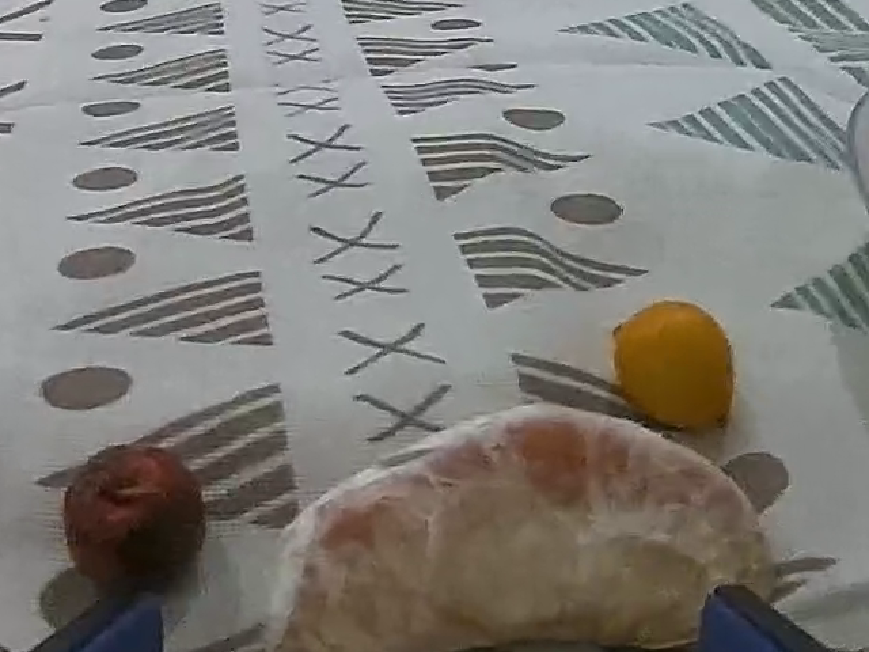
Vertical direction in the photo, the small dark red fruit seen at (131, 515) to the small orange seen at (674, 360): up.
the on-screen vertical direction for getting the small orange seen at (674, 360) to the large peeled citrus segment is down
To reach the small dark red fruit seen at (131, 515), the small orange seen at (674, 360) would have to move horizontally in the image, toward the left.
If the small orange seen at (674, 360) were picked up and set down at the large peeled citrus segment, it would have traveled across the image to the left.
